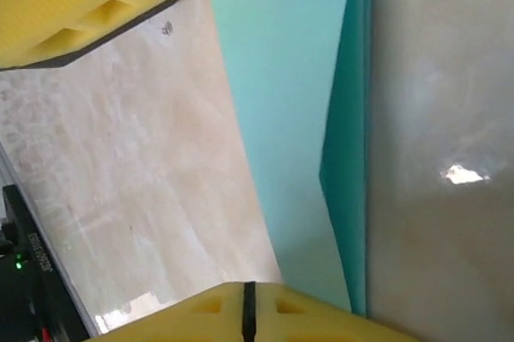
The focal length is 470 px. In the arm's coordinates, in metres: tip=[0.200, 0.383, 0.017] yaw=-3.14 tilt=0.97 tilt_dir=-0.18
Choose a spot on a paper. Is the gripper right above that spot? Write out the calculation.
Paper: pixel (303, 18)
Going straight down, the gripper lands at: (281, 292)
Offset right in the image ≈ 0.006 m
Offset up in the image ≈ 0.056 m
Image right, in the arm's axes = (cos(yaw), sin(yaw)) = (cos(-3.14), sin(-3.14)) = (-1.000, -0.002)
Image up, in the arm's axes = (-sin(yaw), cos(yaw)) = (0.002, -1.000)
Move = offset right * image right + offset up * image up = 0.006 * (-1.000, -0.002) + 0.056 * (0.002, -1.000) = (-0.006, -0.056) m
New position = tip + move = (0.200, 0.383) + (-0.006, -0.056) = (0.194, 0.327) m
Length of the move = sqrt((-0.006)^2 + (-0.056)^2) = 0.056 m
Lined up (within 0.02 m)? 0.056 >= 0.02, so no
